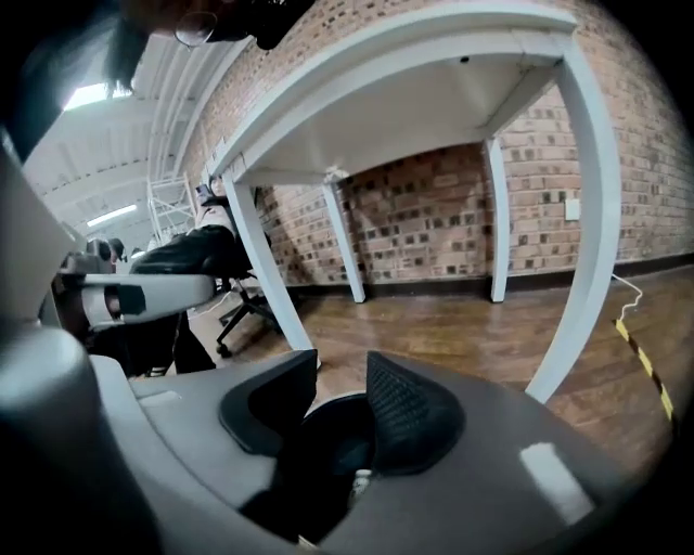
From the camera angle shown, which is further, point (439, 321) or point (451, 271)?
point (451, 271)

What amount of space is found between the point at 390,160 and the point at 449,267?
52.5 centimetres

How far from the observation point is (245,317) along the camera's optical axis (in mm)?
1126

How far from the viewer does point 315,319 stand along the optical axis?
0.882m

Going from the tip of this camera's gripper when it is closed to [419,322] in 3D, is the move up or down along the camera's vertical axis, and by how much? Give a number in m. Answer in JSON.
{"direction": "down", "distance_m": 0.164}

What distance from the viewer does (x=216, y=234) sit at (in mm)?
701

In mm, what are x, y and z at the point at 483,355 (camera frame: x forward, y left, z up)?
(390, -427, -265)

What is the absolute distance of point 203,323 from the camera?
3.993ft

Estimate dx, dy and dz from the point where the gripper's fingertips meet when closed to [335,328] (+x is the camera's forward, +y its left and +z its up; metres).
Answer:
(0.646, 0.046, -0.226)

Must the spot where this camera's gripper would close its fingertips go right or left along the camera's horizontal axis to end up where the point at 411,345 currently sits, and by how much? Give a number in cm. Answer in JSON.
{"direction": "right", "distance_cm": 24.1}

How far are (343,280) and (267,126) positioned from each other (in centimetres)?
85.2

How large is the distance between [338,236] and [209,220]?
75.4 centimetres

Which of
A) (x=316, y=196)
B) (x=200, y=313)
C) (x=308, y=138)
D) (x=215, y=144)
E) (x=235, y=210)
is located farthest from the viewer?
(x=200, y=313)

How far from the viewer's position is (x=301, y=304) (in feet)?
3.624

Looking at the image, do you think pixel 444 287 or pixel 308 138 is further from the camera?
pixel 444 287

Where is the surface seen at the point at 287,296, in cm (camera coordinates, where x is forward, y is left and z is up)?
(48.3, 18.0, -8.0)

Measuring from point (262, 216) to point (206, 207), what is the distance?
0.411 metres

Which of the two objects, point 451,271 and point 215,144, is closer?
point 451,271

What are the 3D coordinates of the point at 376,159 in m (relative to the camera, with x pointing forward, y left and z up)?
(0.567, -0.119, 0.436)

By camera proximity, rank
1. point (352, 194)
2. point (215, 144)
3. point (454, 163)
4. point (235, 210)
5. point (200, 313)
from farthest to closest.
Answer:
point (200, 313)
point (215, 144)
point (352, 194)
point (454, 163)
point (235, 210)

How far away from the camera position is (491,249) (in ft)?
1.827

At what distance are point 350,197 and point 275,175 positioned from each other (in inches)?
15.88

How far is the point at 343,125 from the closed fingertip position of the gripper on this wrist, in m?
0.401

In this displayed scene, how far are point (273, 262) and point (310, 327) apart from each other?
48.8 centimetres

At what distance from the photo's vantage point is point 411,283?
792 millimetres

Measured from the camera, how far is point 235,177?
32.4cm

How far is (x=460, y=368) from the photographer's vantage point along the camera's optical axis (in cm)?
38.8
